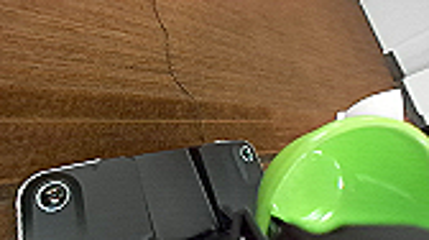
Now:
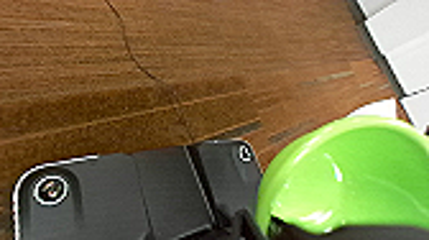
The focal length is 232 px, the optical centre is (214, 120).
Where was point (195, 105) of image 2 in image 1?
[218, 125]
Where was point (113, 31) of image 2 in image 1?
[159, 47]
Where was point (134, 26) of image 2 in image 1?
[177, 46]
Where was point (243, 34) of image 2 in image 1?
[276, 70]
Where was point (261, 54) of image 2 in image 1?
[291, 91]
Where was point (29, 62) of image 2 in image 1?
[83, 59]
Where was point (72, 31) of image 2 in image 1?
[125, 41]
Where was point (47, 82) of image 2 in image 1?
[94, 79]
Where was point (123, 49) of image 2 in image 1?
[164, 64]
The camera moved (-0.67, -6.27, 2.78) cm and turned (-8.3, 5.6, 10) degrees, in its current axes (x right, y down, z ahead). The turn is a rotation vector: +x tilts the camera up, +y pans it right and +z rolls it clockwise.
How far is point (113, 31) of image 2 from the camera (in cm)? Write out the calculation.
In image 1: (159, 47)
Lens distortion: small
With the camera's turn undone = (159, 47) rotated by (8.3, -5.6, -10) degrees = (114, 19)
Shift in y = 19 − 31 = -12 px
Pixels from centre = 19 − 120 = -101 px
Depth = (focal length × move down − pixels from centre × move ahead) / shift = (232 × (-6.27) − (-101) × 2.78) / (-12) = (-1454.64 − (-280.78)) / (-12) = -1173.86 / (-12) = 97.8 cm
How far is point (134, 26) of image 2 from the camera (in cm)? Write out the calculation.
In image 1: (177, 46)
Lens distortion: small
With the camera's turn undone = (177, 46) rotated by (8.3, -5.6, -10) degrees = (134, 15)
Shift in y = 15 − 26 = -11 px
Pixels from centre = 15 − 120 = -105 px
Depth = (focal length × move down − pixels from centre × move ahead) / shift = (232 × (-6.27) − (-105) × 2.78) / (-11) = (-1454.64 − (-291.9)) / (-11) = -1162.74 / (-11) = 105.7 cm
